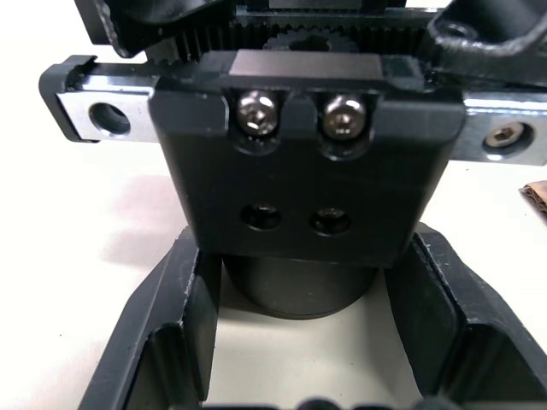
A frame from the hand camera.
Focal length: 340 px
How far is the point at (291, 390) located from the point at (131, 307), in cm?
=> I'd say 4.2 cm.
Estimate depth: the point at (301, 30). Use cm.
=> It's roughly 5.8 cm from the lens.
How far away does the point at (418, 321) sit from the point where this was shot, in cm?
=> Somewhere near 6.6 cm.
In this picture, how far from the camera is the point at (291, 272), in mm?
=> 68 mm from the camera.
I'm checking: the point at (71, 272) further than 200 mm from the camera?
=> nope
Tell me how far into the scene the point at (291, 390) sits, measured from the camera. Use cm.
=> 7.7 cm.
